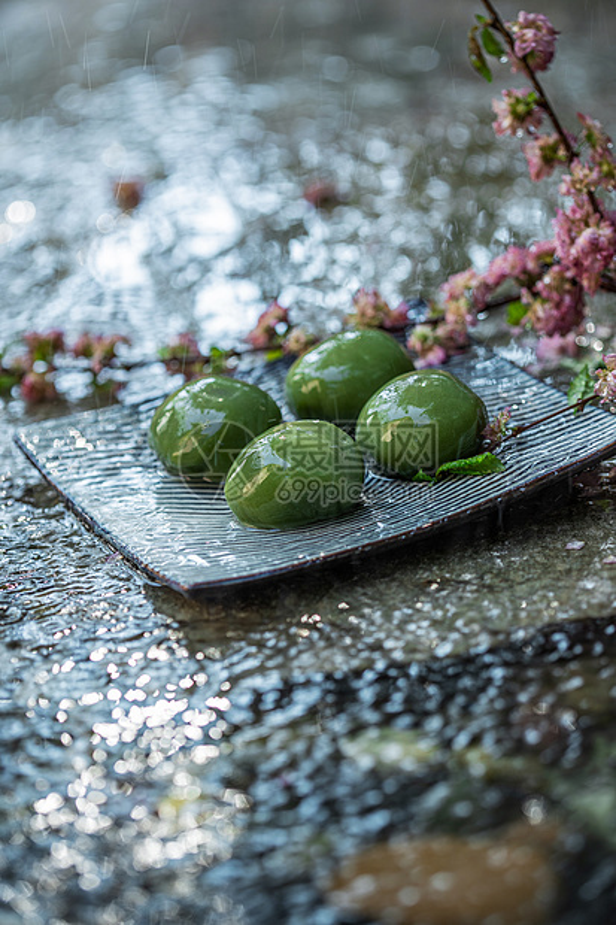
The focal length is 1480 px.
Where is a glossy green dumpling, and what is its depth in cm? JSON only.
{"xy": [296, 476], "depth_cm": 59.8}
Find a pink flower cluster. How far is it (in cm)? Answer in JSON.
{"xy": [533, 41], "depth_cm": 66.7}
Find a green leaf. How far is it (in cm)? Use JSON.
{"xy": [472, 466], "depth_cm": 61.2}
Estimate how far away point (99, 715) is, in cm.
53.2
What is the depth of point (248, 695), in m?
0.532
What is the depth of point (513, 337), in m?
0.800
